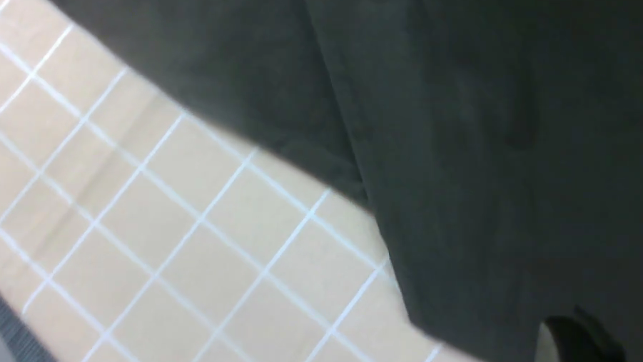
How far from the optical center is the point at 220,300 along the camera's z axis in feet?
1.175

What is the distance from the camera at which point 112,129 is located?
397 mm

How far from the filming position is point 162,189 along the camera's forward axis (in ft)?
1.249

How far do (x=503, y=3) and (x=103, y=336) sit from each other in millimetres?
286

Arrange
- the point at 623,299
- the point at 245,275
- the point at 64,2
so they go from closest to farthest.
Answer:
the point at 623,299 → the point at 245,275 → the point at 64,2

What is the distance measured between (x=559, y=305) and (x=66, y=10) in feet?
1.114

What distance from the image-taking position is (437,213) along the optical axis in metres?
0.331

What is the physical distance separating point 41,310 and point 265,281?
0.437ft

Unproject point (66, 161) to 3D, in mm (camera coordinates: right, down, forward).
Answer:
(-150, -11, 400)

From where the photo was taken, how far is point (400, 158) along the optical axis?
34.2 centimetres

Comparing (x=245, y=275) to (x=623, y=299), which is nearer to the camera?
(x=623, y=299)

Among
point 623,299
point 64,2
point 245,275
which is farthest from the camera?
point 64,2

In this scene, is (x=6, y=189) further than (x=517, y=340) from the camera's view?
Yes

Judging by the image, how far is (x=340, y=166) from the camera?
1.159ft

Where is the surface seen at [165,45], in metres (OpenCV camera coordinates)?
(-0.092, -0.080, 0.398)

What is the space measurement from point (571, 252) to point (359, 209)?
112 millimetres

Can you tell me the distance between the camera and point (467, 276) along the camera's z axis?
1.059 ft

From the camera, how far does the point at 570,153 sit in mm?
320

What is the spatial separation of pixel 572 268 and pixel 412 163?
9.7cm

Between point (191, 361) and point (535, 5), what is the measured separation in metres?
0.266

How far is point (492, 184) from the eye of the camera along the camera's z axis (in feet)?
1.071

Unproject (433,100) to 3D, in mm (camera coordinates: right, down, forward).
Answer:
(60, -43, 344)

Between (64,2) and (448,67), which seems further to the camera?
(64,2)
